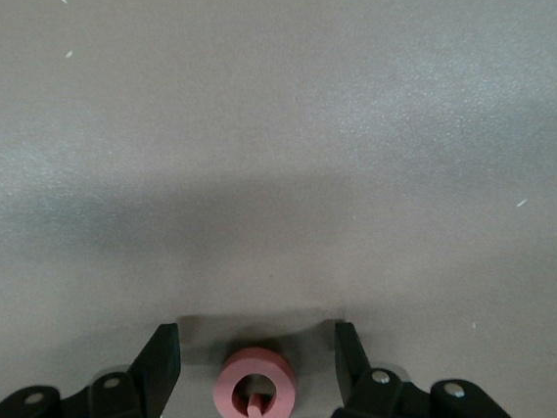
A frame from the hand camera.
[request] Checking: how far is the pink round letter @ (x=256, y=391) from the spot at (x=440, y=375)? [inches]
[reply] Somewhere around 3.0 in.
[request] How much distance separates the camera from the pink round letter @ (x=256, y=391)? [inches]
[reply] Estimated at 6.3 in.
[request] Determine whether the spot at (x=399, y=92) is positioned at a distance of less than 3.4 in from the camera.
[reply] No.
